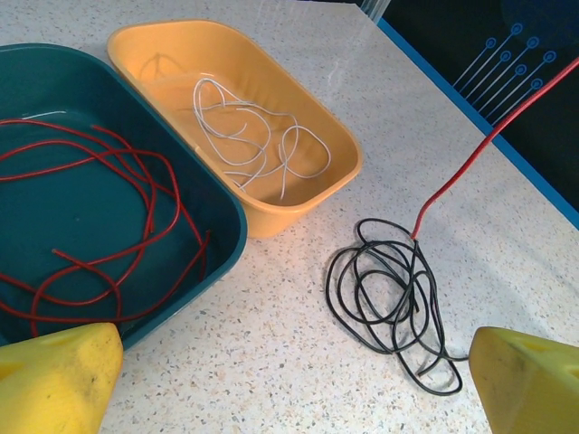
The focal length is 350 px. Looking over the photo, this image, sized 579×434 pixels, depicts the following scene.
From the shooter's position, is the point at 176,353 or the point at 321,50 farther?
the point at 321,50

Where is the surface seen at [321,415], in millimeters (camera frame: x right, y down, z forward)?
(24, 150, 264)

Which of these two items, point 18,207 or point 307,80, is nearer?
point 18,207

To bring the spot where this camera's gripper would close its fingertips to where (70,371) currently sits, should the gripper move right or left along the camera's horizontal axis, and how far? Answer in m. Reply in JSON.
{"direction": "left", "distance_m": 0.048}

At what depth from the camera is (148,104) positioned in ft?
0.93

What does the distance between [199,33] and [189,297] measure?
0.31 meters

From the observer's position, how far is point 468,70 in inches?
26.50

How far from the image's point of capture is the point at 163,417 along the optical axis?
22.8 cm

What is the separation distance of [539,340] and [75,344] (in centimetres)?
10.5

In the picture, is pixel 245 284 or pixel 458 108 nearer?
pixel 245 284

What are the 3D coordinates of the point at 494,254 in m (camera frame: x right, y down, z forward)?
(0.260, 0.048, 0.443)

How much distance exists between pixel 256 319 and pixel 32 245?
0.17 m

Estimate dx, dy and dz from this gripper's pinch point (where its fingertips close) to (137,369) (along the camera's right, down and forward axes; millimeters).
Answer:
(-105, 70, 145)

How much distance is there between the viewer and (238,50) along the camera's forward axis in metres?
0.40

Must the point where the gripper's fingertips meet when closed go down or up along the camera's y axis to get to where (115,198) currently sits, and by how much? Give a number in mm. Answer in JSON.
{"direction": "up", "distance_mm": 50}

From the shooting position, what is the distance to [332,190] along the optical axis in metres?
0.30

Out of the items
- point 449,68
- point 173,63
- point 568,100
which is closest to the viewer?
point 173,63

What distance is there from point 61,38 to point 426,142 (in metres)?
0.49

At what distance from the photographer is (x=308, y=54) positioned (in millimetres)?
549

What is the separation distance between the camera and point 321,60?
555 mm

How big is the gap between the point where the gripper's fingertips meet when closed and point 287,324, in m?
0.21

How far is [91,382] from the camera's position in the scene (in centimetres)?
8.2

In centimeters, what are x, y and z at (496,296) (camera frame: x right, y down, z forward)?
(23.9, 9.2, 40.3)

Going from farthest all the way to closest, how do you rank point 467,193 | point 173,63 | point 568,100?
point 568,100 > point 467,193 > point 173,63

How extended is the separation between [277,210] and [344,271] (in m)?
0.11

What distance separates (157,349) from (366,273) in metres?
0.20

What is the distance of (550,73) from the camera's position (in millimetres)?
576
